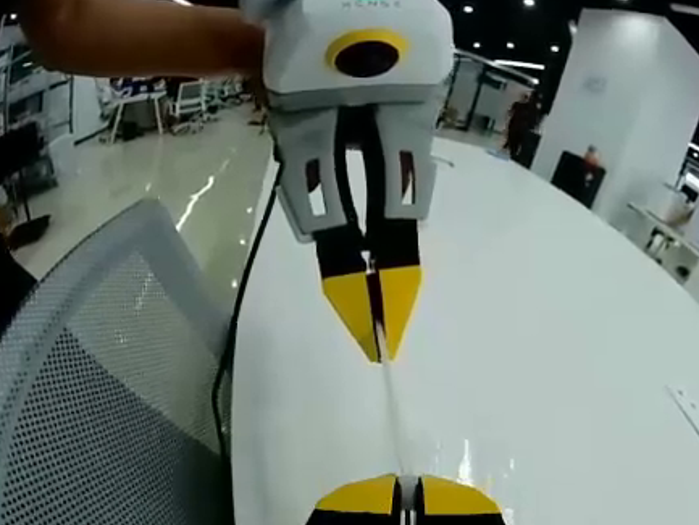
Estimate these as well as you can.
Q1. Is it more than 5200 millimeters from the camera to point x=677, y=268? Yes or no?
A1. no

Q2. Could you tell me how far apart point x=588, y=70 and point x=627, y=351 really are (mm)? Use a full sentence.
A2. The actual distance between point x=588, y=70 and point x=627, y=351 is close to 2751 millimeters.

Q3. How far away does point x=485, y=241 sit from the point where this was shot (mm)? Use a full sentence.
A3. From the viewpoint of this photo, point x=485, y=241 is 621 millimeters away.

